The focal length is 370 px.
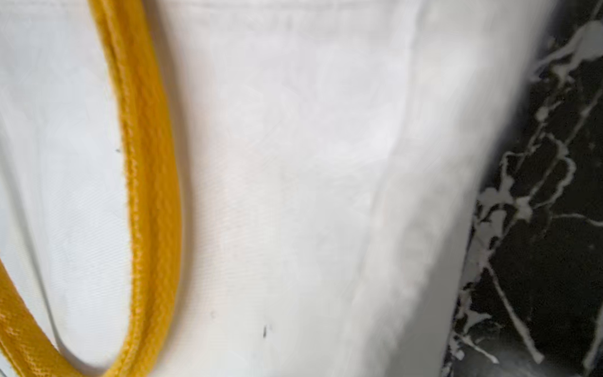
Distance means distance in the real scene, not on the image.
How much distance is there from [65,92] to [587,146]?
151 millimetres

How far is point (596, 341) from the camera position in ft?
0.347

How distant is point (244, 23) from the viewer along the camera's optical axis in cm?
7.1

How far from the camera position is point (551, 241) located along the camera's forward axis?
4.43 inches

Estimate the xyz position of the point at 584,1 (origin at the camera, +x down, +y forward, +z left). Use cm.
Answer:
(-4.7, 10.8, -7.7)

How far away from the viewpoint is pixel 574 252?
10.9cm

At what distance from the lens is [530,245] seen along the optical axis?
0.116 m

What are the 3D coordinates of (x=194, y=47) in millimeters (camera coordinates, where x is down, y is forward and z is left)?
(-27, 78, 23)

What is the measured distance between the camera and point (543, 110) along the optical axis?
0.114 m

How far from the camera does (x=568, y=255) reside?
110 mm

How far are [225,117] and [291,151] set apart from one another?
0.016 m

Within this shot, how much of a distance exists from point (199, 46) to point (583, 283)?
117 millimetres

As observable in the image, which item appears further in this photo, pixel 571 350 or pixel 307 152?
pixel 571 350

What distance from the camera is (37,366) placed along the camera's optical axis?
148mm

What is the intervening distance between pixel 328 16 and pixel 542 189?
0.086m

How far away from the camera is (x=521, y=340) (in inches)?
4.60

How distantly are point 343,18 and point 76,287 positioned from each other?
13.9 cm

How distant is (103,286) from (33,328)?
0.060 m

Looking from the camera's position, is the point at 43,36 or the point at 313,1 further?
the point at 43,36

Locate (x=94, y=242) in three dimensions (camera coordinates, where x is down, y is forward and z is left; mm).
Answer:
(18, 125, 72)
